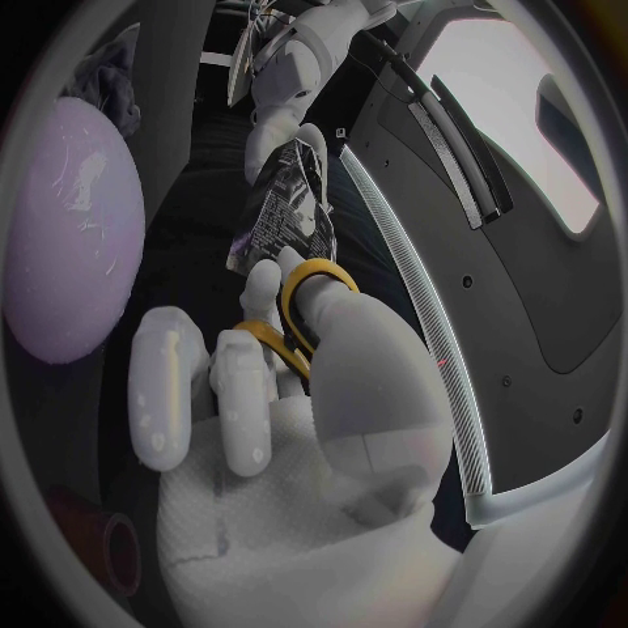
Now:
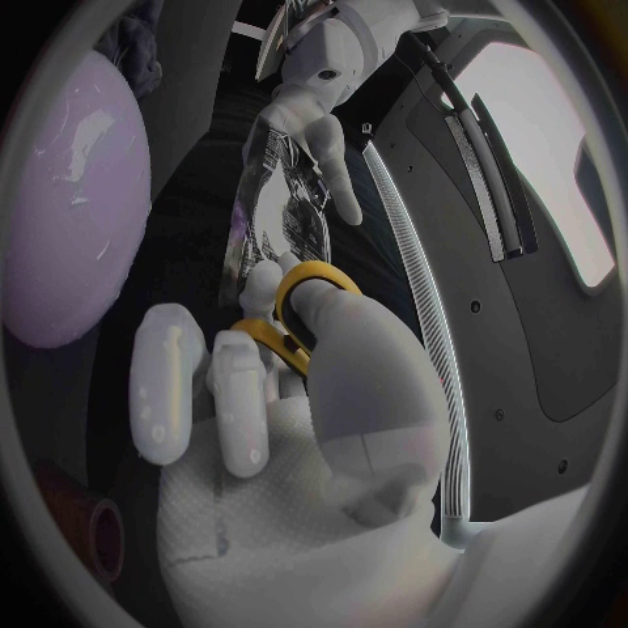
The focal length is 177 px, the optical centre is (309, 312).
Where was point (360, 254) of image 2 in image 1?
[348, 255]
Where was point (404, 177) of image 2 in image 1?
[382, 172]
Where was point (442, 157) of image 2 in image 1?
[416, 145]
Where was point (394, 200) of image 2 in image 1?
[375, 197]
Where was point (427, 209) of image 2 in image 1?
[408, 199]
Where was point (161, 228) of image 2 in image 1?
[153, 262]
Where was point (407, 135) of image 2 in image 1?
[380, 131]
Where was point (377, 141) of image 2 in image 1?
[352, 143]
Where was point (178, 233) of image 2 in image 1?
[170, 264]
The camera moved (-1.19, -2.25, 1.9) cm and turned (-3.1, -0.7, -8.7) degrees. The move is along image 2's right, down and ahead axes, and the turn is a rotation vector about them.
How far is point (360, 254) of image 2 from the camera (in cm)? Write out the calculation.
In image 1: (348, 255)
Lens distortion: too large to triangulate
Depth: about 120.7 cm
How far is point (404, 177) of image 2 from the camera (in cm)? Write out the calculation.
In image 1: (382, 172)
Lens distortion: too large to triangulate
Depth: about 158.7 cm
